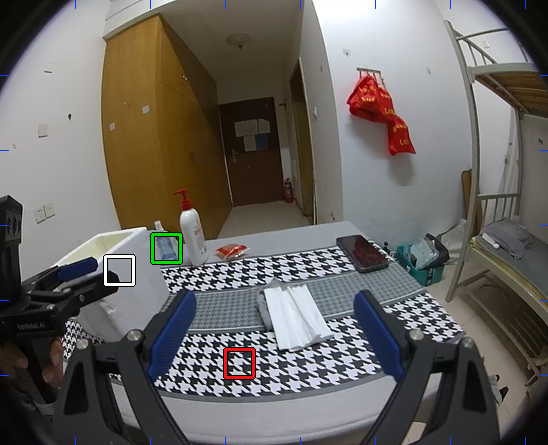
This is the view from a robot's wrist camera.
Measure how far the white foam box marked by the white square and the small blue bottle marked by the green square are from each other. Close to 27.8 cm.
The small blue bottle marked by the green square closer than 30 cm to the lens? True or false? false
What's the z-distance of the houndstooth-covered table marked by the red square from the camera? It's 24.7 cm away.
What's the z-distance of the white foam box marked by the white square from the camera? 26.5 cm, roughly.
